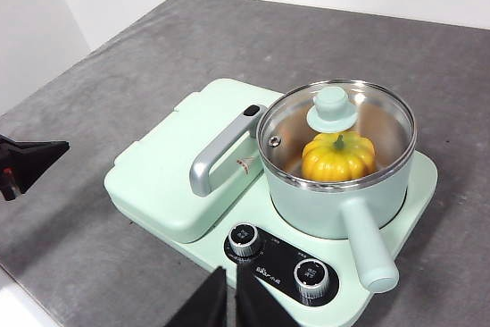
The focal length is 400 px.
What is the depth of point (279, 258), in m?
0.43
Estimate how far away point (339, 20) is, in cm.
82.3
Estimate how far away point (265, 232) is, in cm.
45.1
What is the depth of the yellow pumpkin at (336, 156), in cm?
42.8
